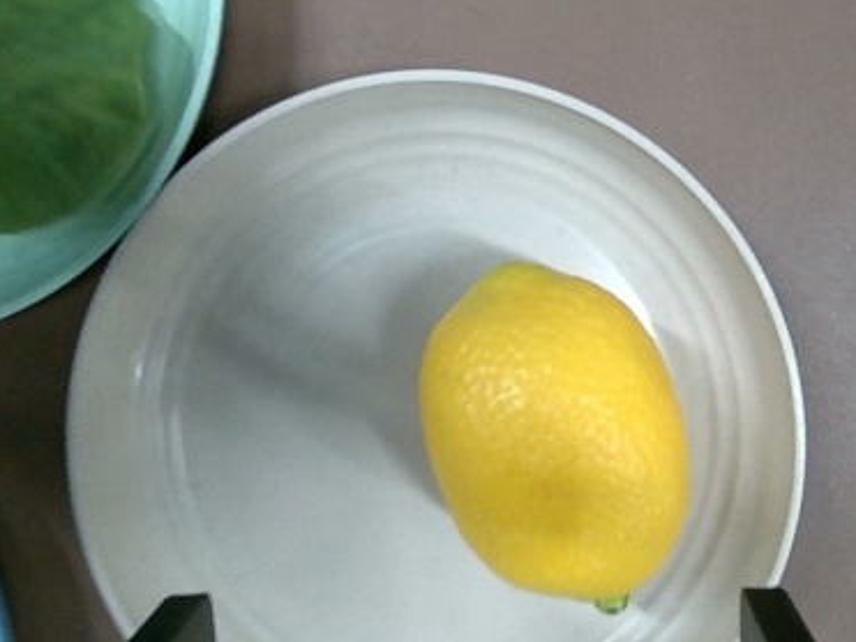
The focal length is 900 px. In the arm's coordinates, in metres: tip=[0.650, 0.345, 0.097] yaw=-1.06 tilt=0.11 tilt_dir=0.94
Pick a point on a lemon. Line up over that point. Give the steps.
Lemon: pixel (554, 435)
Where the gripper would land: (497, 538)
Error right in the image ≈ 0.013 m
Error up in the image ≈ 0.025 m
Image right, in the arm's axes = (cos(yaw), sin(yaw)) = (cos(-1.06), sin(-1.06)) = (0.489, -0.872)
Image up, in the arm's axes = (-sin(yaw), cos(yaw)) = (0.872, 0.489)
Move = error right × image right + error up × image up = 0.013 × (0.489, -0.872) + 0.025 × (0.872, 0.489) = (0.028, 0.001) m
Target = tip + move = (0.650, 0.345) + (0.028, 0.001) = (0.678, 0.346) m
Distance to move = √(0.028² + 0.001²) = 0.028 m
Lined up before moving (within 0.02 m)? 0.028 ≥ 0.02, so no
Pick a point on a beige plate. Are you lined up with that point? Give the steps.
Beige plate: pixel (282, 416)
Where the gripper would land: (497, 538)
Error right in the image ≈ -0.067 m
Error up in the image ≈ 0.019 m
Image right, in the arm's axes = (cos(yaw), sin(yaw)) = (cos(-1.06), sin(-1.06)) = (0.489, -0.872)
Image up, in the arm's axes = (-sin(yaw), cos(yaw)) = (0.872, 0.489)
Move = error right × image right + error up × image up = -0.067 × (0.489, -0.872) + 0.019 × (0.872, 0.489) = (-0.016, 0.068) m
Target = tip + move = (0.650, 0.345) + (-0.016, 0.068) = (0.634, 0.413) m
Distance to move = √((-0.016)² + 0.068²) = 0.070 m
Lined up (within 0.02 m)? 0.070 ≥ 0.02, so no
